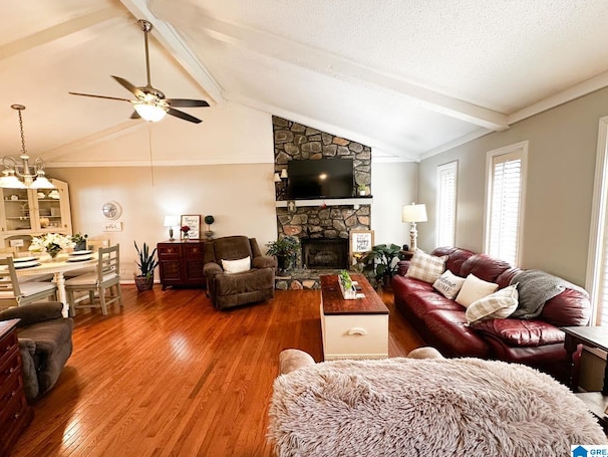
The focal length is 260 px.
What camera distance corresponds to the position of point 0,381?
5.31 feet

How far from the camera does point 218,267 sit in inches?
160

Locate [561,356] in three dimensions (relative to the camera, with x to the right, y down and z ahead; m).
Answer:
(1.82, 0.90, 1.83)

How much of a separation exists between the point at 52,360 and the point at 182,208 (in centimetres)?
343

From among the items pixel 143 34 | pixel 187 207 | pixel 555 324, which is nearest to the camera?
pixel 555 324

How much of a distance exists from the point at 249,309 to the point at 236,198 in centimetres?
226

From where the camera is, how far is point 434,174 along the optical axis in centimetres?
442

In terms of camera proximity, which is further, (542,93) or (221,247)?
(221,247)

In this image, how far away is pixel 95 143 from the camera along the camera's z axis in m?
5.09

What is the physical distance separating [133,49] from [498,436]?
4170 mm

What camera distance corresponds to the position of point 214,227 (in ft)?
17.2

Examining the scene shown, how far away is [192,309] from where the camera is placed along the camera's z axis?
3.92m

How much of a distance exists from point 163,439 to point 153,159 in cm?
476

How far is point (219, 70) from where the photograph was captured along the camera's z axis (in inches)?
148

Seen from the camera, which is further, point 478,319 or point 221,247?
point 221,247

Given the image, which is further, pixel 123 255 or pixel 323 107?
pixel 123 255

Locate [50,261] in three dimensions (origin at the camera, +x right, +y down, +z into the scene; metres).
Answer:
(-3.29, 0.43, 3.52)

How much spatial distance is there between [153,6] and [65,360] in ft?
10.6

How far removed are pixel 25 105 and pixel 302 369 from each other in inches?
195

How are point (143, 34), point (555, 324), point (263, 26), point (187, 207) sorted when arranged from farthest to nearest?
point (187, 207)
point (143, 34)
point (263, 26)
point (555, 324)

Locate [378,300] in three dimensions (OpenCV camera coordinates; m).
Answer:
(0.74, 0.71, 2.58)

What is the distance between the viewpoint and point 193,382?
2.29 meters

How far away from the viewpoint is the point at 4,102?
3425mm
